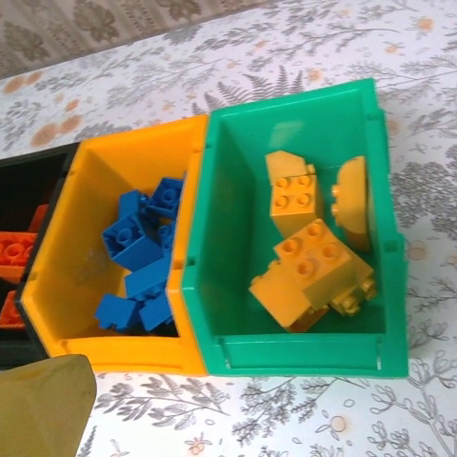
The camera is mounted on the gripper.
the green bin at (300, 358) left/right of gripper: right
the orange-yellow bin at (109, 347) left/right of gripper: left
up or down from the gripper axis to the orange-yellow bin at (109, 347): down
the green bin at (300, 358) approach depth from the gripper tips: 91 millimeters
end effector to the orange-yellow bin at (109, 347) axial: 123 millimeters
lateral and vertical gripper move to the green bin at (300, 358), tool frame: 14 millimeters to the right; 85 millimeters down
